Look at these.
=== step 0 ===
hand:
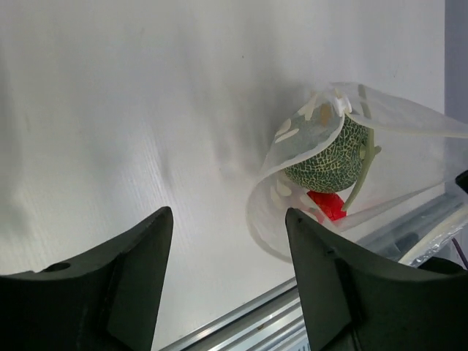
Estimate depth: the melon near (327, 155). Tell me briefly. Estimated at 318 millimeters.
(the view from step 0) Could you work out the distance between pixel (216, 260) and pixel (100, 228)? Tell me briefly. Roughly 162 millimeters in a straight line.
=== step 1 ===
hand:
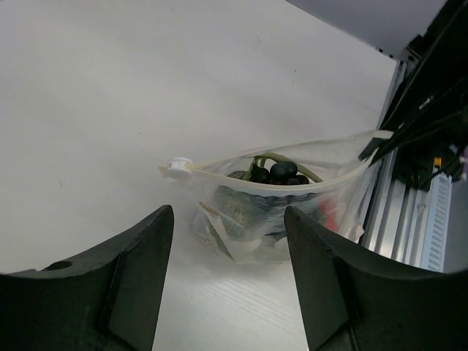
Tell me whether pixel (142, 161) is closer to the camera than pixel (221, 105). Yes
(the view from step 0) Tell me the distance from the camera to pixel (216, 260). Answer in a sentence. It's 404 millimeters away.
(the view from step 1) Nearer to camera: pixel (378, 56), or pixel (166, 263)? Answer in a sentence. Pixel (166, 263) is closest.
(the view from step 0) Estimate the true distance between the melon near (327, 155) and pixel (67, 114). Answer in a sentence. It's about 281 millimeters.
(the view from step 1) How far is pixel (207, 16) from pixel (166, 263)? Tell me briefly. approx 604 millimeters
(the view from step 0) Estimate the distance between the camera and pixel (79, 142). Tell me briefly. Estimated at 301 millimeters.
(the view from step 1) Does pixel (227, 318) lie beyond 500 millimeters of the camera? No
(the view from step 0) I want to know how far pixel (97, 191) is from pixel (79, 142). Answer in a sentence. It's about 56 millimeters.
